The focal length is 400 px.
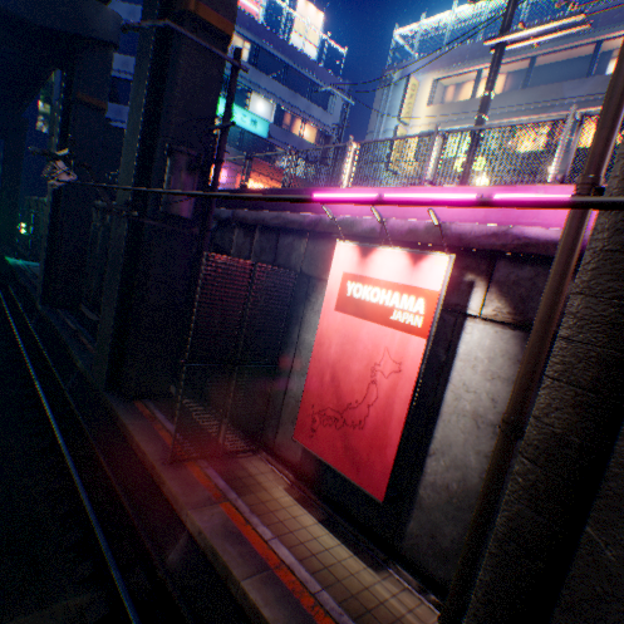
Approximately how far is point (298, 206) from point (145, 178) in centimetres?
474

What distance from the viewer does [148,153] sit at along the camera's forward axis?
39.6ft

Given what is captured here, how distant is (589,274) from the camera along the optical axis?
3.53 metres

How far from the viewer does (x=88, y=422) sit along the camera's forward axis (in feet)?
40.7

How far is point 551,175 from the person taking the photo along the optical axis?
6.61 metres

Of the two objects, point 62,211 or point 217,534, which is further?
point 62,211

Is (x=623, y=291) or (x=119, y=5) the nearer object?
(x=623, y=291)

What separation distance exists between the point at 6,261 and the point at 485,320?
45.4 m

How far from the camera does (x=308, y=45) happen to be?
36.4m

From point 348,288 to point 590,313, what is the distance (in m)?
4.82

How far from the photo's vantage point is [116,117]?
2788 cm

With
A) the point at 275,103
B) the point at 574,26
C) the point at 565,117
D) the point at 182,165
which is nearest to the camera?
the point at 565,117

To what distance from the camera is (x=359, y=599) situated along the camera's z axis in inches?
243

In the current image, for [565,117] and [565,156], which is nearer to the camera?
[565,117]

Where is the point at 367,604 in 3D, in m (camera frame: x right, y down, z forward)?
(0.90, 4.73, 6.11)

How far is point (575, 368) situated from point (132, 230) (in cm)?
1191

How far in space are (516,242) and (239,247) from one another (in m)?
8.32

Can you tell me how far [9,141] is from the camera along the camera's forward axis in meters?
50.6

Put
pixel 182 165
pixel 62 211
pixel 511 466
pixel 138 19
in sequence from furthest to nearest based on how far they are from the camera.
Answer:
pixel 138 19 > pixel 62 211 > pixel 182 165 > pixel 511 466

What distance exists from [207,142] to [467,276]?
9.03 meters

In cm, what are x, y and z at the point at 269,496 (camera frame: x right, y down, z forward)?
(-93, 409, 857)

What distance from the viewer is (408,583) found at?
6.75m

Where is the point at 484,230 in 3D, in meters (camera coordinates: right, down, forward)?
(2.75, -1.28, 6.49)
